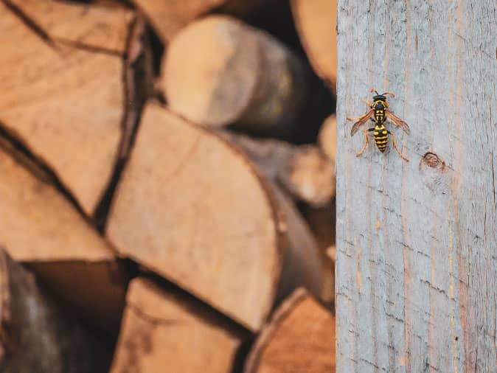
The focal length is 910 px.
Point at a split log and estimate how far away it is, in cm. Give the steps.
Position in the image: (204, 220)
Edges: (136, 142), (275, 295)
Span in pixels = √((275 − 136)² + (295 − 142)²) = 207 px
Physical span ≈ 12.0 cm
Distance from the camera = focal length × physical span ÷ span in pixels = 910 × 12.0 ÷ 207 = 52.8 cm
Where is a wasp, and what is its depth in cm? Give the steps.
Position in the image: (379, 121)
Edges: (372, 88), (384, 151)
Span in pixels = √((384 − 372)² + (151 − 88)²) = 64 px
Physical span ≈ 1.8 cm
Distance from the camera = focal length × physical span ÷ span in pixels = 910 × 1.8 ÷ 64 = 25.6 cm
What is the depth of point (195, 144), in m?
0.533
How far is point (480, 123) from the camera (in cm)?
25.8
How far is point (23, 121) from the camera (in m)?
0.566
